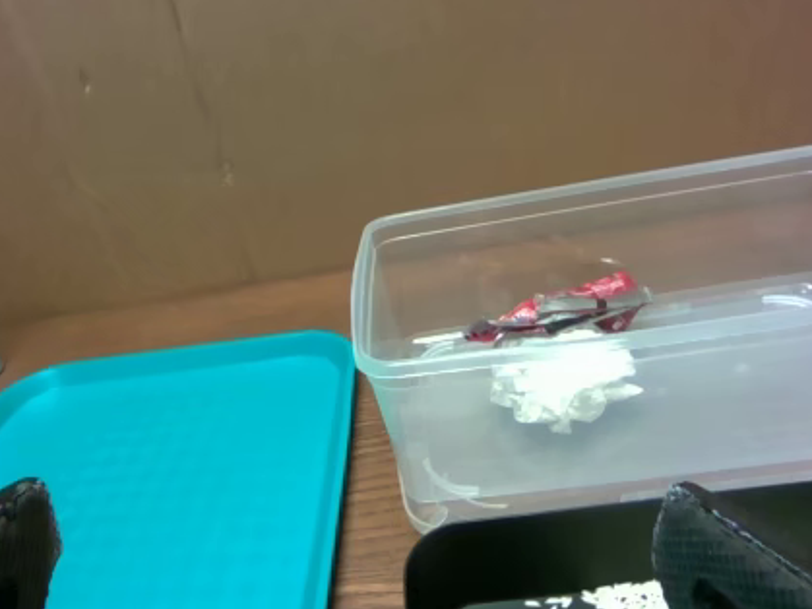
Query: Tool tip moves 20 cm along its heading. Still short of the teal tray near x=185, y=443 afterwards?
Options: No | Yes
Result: Yes
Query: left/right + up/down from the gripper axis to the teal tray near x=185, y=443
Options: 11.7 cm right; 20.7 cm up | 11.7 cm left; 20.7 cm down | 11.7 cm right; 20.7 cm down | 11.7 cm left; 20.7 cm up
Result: 11.7 cm left; 20.7 cm down
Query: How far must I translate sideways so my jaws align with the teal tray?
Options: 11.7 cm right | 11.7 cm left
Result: 11.7 cm left
